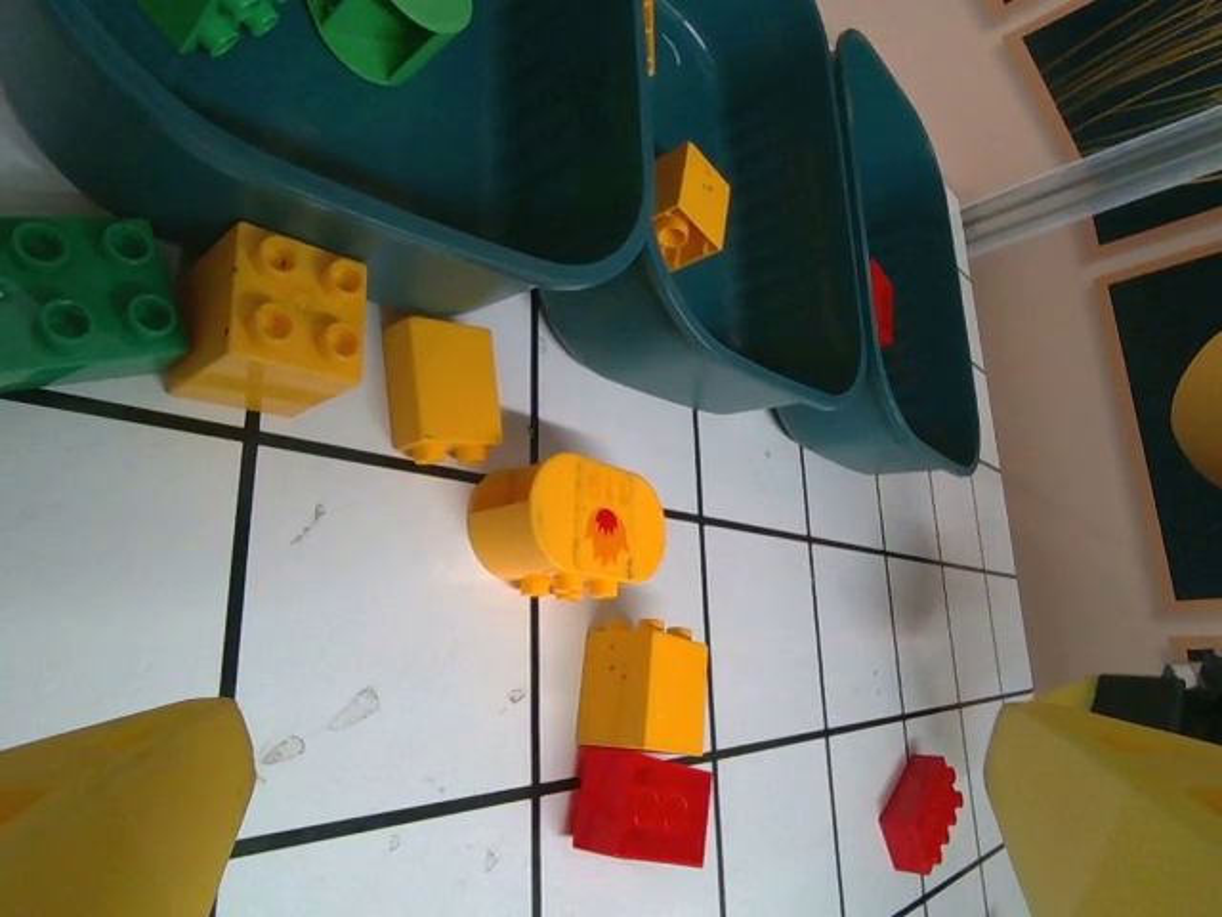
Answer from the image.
Q: If the image were displayed upside down on a monitor, which of the red lego near 638,803 or the green lego near 86,304 would a viewer see further down the screen?
(A) the green lego
(B) the red lego
A: (A) the green lego
Q: To crop away whatever lies beyond the red lego near 638,803, on the side opposite the green lego near 86,304, which edge of the image would you trim, right or left?
(A) right
(B) left
A: (A) right
Q: Suppose a laser rangefinder on the camera measures both. Which reflection returns sooner, the green lego near 86,304 or the red lego near 638,803?
(A) the green lego
(B) the red lego
A: (A) the green lego
Q: Would a hand coming straight in from the right edge of the frame pass the red lego near 638,803's horizontal position before reaching the yellow brick near 443,400's?
(A) yes
(B) no
A: (A) yes
Q: Which way would a fan aimed from the yellow brick near 443,400 at the green lego near 86,304 push the air, right or left as seen by the camera?
(A) left
(B) right
A: (A) left
Q: If a depth cutoff kept only the closer of the yellow brick near 443,400 and the green lego near 86,304, would the yellow brick near 443,400 be cut out?
(A) yes
(B) no
A: (A) yes
